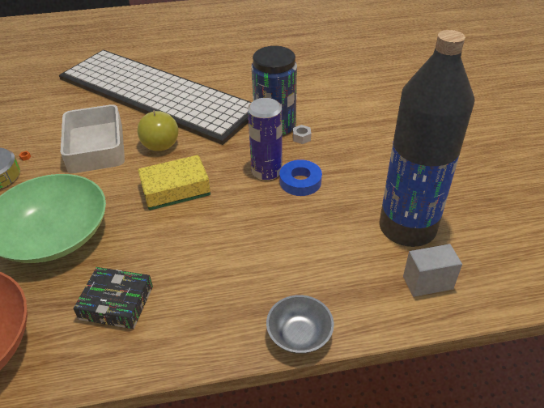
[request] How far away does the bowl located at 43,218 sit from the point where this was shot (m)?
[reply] 0.844 m
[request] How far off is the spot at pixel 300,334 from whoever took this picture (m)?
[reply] 0.684 m
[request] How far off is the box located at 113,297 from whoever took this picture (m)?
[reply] 0.703 m
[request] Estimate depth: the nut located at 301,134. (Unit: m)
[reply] 0.967 m
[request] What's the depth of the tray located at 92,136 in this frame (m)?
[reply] 0.998 m
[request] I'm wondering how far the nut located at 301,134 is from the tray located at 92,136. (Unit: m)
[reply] 0.388 m
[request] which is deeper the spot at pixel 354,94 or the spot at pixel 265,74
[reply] the spot at pixel 354,94
